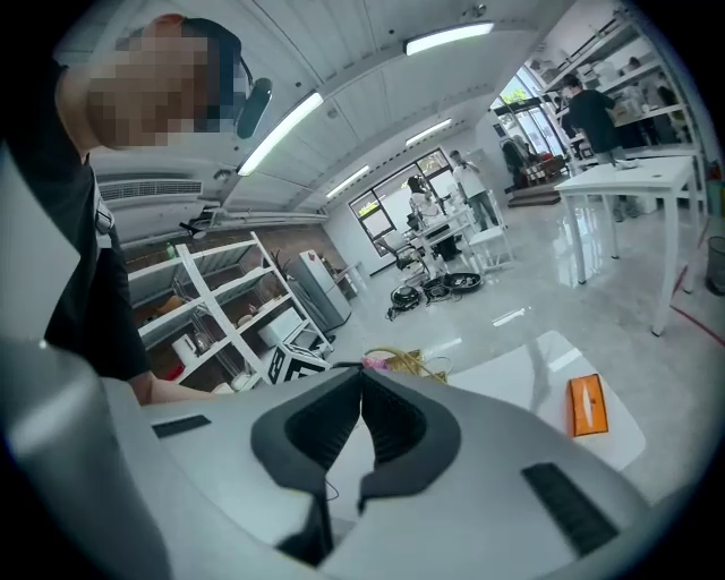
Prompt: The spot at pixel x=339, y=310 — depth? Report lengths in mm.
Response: 3057 millimeters.

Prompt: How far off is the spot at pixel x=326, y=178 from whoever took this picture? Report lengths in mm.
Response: 3187 millimeters.

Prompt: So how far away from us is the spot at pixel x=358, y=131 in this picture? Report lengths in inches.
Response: 94.1 inches.

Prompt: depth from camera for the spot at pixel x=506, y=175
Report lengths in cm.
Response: 348.1 centimeters.

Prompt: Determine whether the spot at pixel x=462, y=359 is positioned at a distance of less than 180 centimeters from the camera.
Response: Yes.

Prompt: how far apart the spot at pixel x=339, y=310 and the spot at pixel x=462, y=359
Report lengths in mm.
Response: 2306 millimeters.

